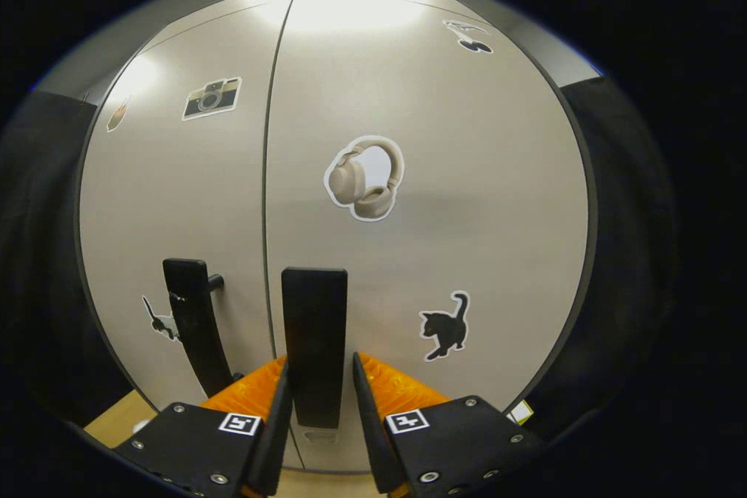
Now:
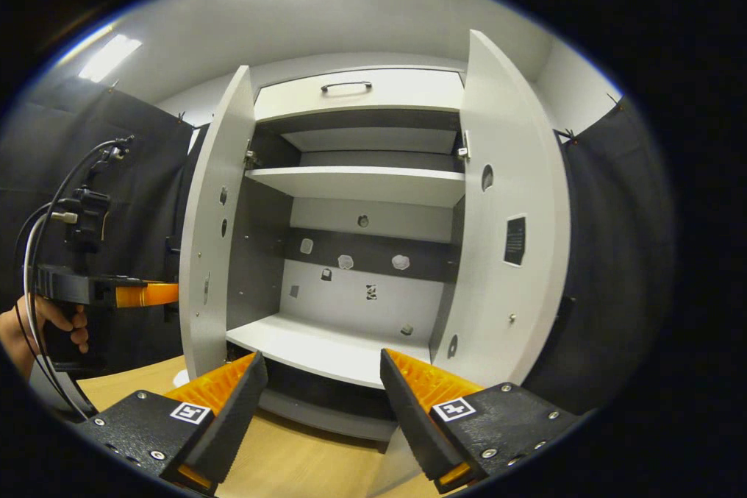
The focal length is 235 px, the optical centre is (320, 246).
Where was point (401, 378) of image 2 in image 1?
on the gripper
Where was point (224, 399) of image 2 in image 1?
on the gripper
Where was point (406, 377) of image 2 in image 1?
on the gripper
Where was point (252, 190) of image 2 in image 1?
hidden
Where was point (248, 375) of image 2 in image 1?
on the gripper
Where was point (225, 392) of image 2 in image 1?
on the gripper
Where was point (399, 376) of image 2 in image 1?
on the gripper
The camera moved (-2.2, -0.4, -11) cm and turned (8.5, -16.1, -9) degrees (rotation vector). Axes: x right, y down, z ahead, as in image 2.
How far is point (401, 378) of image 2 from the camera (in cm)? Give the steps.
In image 1: it moves with the camera, so can't triangulate
Depth by eye: about 9.9 cm
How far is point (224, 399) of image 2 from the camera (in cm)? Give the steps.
In image 1: it moves with the camera, so can't triangulate
Depth by eye: about 8.1 cm
